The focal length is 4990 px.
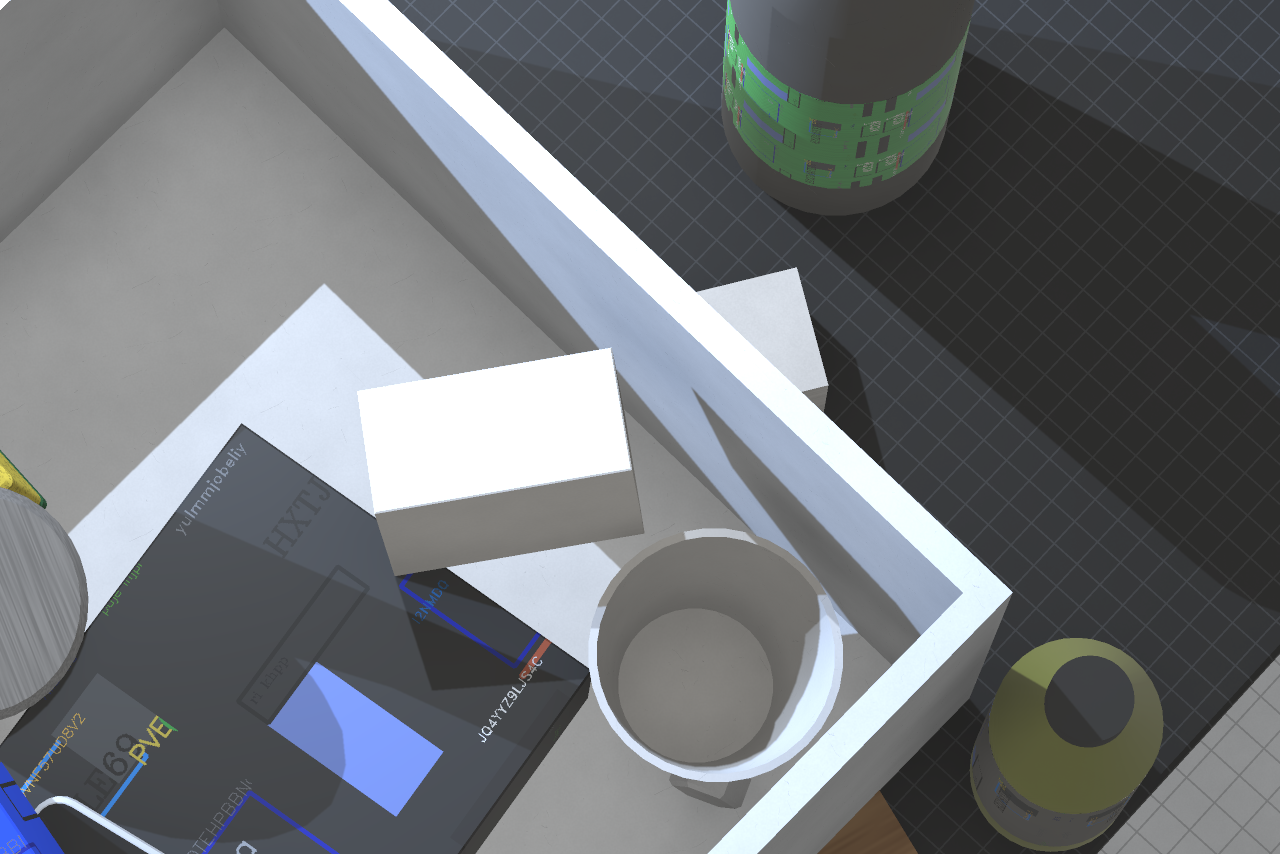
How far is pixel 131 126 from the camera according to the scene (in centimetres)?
193.1

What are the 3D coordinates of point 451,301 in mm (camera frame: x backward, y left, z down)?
(-1916, 72, -48)

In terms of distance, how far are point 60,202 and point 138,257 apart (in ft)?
0.123

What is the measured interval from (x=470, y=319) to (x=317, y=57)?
5.34 inches

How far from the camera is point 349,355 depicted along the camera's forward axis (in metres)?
1.911

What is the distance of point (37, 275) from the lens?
191.8cm

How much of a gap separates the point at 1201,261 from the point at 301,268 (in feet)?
1.136

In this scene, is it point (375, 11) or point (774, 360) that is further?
point (774, 360)

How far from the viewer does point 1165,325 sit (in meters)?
1.918

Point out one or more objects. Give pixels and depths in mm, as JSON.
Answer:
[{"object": "block", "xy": [500, 462], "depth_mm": 1734}]

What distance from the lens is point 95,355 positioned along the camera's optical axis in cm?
191.1

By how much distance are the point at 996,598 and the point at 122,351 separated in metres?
0.407

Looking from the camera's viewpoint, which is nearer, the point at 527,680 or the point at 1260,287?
the point at 527,680

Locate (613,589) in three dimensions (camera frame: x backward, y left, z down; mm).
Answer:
(-1769, 9, 58)

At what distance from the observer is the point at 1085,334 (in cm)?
191.7

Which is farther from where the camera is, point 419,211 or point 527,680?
point 419,211

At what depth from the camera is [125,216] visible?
192.3 centimetres

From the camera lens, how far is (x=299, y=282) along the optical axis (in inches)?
75.49
